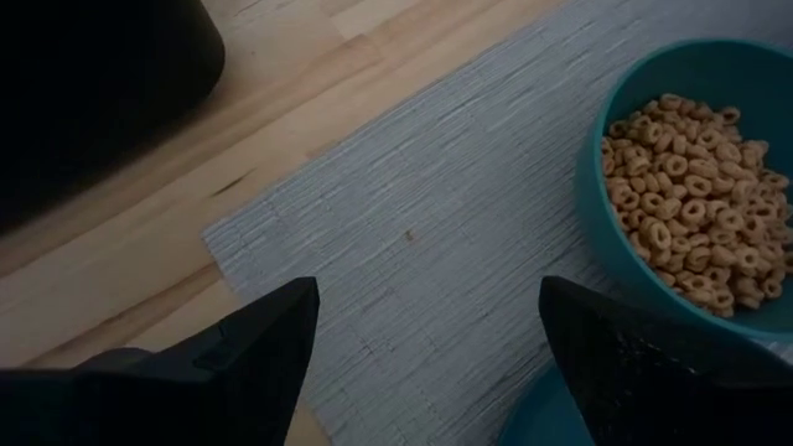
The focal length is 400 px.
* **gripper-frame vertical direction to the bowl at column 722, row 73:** up
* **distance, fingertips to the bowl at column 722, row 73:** 0.216 m
